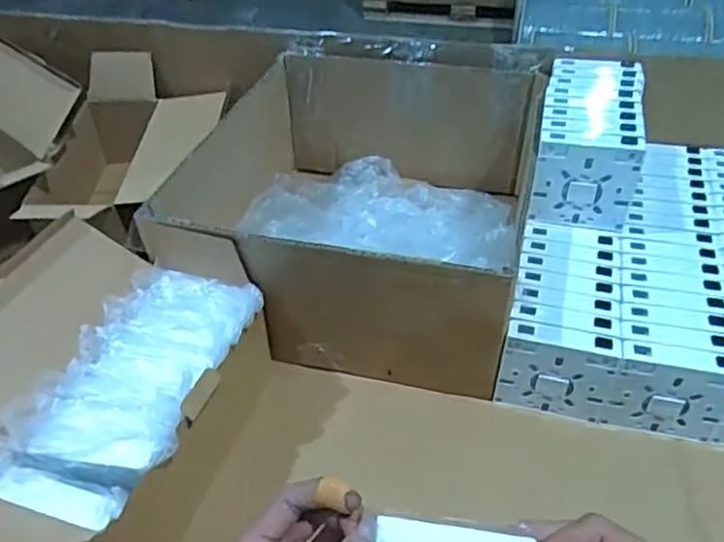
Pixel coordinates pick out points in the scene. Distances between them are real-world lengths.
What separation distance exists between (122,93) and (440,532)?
669mm

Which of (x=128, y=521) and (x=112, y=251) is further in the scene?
(x=112, y=251)

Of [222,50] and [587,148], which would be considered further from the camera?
[222,50]

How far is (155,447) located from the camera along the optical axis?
1.318ft

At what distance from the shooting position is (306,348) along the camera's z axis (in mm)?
549

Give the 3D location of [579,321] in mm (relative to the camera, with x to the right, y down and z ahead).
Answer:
(173, 41, 497)

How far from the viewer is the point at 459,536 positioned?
33.9 centimetres

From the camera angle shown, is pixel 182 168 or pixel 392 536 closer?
pixel 392 536

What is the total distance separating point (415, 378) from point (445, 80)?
34.1 centimetres

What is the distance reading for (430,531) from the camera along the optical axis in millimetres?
338

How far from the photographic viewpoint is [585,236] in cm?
57.4

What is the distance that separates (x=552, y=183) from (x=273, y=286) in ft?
0.87

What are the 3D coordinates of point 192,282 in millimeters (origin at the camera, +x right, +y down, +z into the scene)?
(-139, 9, 506)

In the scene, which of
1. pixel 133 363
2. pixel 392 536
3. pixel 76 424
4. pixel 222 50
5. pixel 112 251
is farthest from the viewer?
pixel 222 50

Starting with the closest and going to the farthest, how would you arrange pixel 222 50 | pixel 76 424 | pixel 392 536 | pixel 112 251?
pixel 392 536, pixel 76 424, pixel 112 251, pixel 222 50

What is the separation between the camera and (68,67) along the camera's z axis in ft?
2.64

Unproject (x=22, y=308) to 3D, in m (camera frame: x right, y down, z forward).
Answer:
(-0.252, 0.028, 0.459)

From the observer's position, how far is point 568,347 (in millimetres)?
483

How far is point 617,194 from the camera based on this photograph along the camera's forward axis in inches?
21.67

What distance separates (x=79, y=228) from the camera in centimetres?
52.2

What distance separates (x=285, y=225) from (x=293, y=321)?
149 millimetres

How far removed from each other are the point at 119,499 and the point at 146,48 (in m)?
0.57

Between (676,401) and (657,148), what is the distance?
307mm
